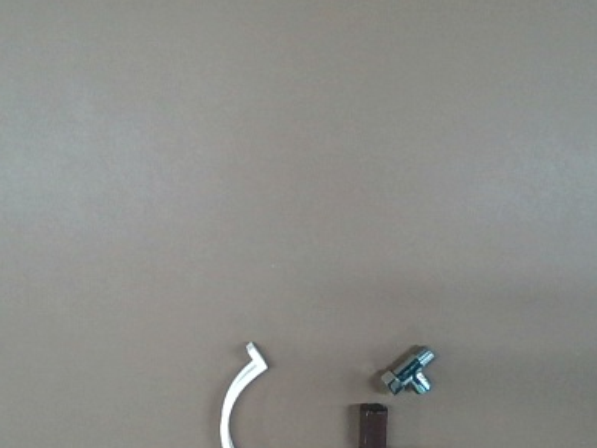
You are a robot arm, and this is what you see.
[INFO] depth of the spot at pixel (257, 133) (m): 0.615
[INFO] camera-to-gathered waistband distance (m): Not found.
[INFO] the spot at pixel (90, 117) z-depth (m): 0.599
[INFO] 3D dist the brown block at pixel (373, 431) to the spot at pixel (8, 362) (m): 0.385
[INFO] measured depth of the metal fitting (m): 0.614
